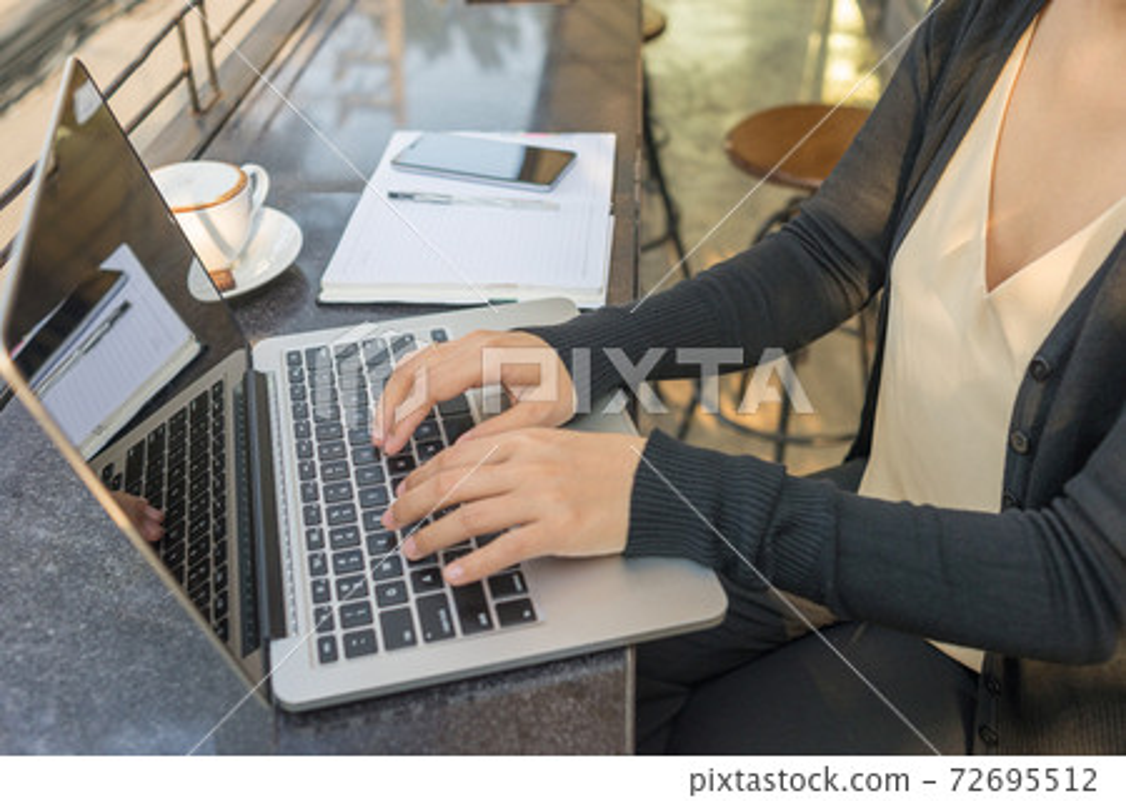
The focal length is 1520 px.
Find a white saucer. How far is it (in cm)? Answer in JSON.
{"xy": [256, 259], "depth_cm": 117.4}
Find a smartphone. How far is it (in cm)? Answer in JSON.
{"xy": [484, 161], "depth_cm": 128.1}
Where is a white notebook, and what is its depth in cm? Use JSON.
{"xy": [479, 234], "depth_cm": 120.8}
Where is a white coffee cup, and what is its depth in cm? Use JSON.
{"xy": [213, 206], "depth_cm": 112.0}
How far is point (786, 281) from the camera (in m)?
1.153
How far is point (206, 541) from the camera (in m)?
0.901
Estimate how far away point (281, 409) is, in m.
1.042
